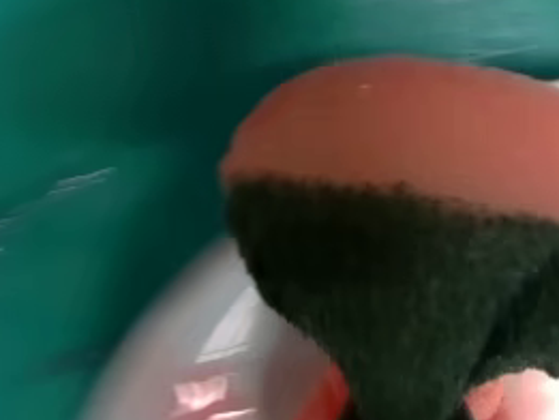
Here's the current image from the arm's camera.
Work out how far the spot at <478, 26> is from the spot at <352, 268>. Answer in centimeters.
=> 5.5
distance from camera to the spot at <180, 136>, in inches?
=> 4.7
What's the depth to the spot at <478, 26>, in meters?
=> 0.109
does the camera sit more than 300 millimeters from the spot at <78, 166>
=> No
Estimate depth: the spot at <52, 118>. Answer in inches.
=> 4.8
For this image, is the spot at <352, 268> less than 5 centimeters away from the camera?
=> No
